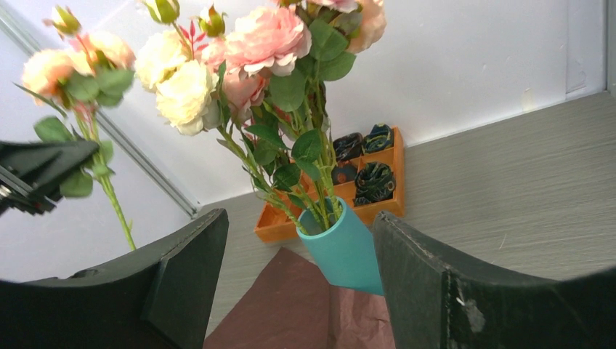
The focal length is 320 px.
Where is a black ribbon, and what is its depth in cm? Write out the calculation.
Pixel: (375, 179)
Endpoints: (355, 184), (395, 184)
Size in the image = 395 - 355 = 40 px
Real size: about 7.7 cm
Distance from the camera = focal length * real size / size in the image = 320 * 7.7 / 40 = 61.6 cm
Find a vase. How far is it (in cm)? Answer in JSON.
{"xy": [341, 247], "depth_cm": 36.7}
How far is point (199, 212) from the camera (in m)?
1.096
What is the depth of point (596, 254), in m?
0.400
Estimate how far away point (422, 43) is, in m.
0.636
